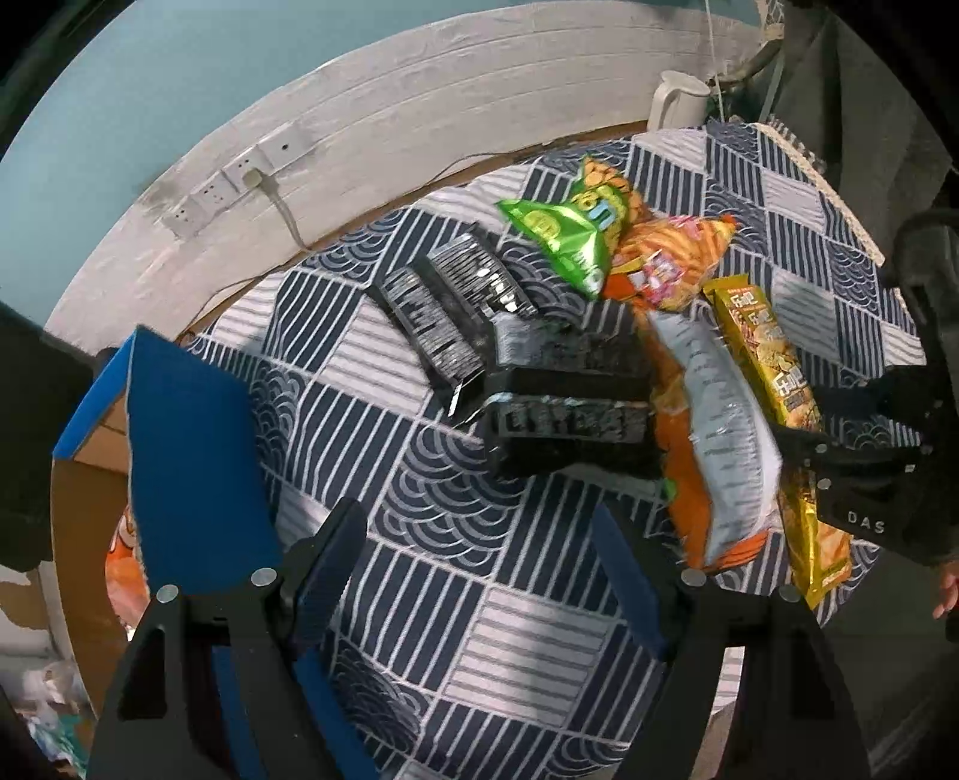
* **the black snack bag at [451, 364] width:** 0.027 metres
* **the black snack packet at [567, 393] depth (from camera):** 0.170 metres
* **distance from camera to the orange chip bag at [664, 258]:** 0.178 metres
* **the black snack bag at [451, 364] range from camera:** 0.205 metres
